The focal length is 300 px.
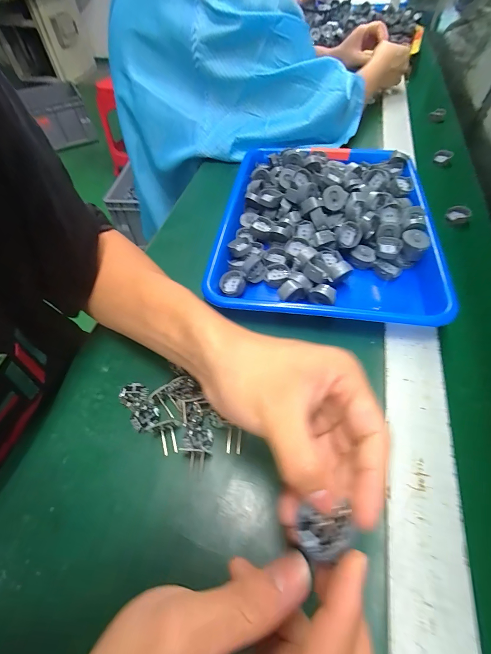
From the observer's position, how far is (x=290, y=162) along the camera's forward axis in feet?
1.417

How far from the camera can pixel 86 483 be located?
232mm

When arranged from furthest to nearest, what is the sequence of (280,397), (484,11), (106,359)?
(484,11) → (106,359) → (280,397)

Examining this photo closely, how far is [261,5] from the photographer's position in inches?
16.48

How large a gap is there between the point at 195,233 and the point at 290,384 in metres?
0.496

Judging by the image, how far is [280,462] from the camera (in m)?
0.139

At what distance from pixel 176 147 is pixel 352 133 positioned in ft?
1.018

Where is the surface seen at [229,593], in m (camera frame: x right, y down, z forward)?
(-0.007, 0.113, 0.129)

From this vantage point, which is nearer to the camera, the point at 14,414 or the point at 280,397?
the point at 280,397

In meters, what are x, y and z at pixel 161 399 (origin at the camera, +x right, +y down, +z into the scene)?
(-0.074, 0.064, 0.269)

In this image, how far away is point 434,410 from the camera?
256 mm

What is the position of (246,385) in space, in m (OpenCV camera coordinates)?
(0.001, 0.031, 0.164)

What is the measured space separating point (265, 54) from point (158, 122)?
0.665 feet

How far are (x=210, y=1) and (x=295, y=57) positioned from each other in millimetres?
134

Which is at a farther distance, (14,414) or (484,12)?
(484,12)

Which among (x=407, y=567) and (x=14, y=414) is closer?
(x=407, y=567)

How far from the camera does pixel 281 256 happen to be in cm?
35.7

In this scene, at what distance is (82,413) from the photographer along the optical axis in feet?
0.873

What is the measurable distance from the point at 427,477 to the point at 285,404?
0.506 feet

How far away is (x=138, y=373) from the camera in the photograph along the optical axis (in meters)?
0.288

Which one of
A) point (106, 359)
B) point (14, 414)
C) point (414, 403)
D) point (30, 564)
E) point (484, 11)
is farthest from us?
point (484, 11)

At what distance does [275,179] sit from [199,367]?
32.4 centimetres

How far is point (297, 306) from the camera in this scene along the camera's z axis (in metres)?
0.296
